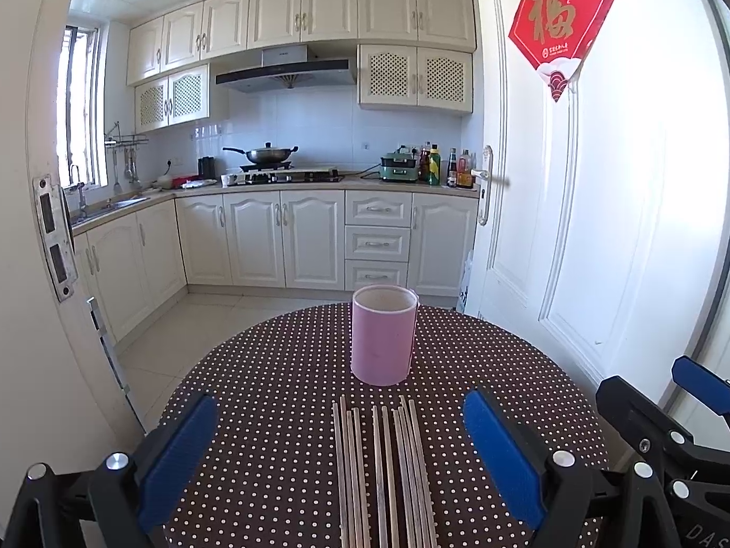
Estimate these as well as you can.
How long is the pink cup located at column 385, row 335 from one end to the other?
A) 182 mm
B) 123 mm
B
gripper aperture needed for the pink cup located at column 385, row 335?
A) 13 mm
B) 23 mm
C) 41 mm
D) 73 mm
D
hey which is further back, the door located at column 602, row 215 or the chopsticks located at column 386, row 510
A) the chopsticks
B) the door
B
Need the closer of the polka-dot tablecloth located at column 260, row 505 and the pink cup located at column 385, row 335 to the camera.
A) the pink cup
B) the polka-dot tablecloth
B
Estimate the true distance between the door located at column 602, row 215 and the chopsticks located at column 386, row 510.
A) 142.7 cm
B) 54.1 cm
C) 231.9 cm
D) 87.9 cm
B
